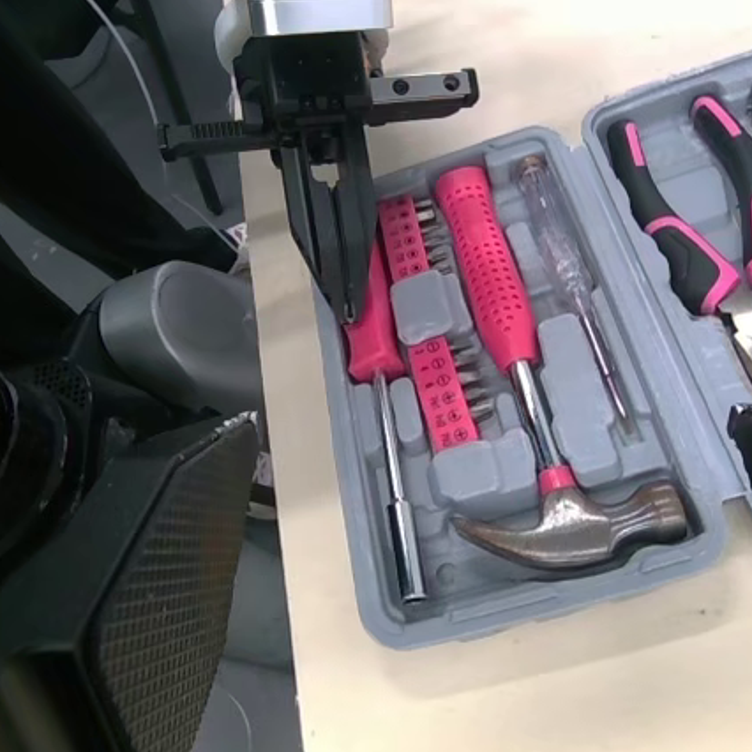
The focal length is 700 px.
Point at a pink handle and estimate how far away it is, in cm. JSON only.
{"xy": [502, 309], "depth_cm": 26.5}
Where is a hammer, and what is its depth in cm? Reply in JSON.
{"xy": [576, 532], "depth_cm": 22.3}
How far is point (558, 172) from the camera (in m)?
0.29
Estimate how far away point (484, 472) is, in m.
0.24
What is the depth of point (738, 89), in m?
0.29
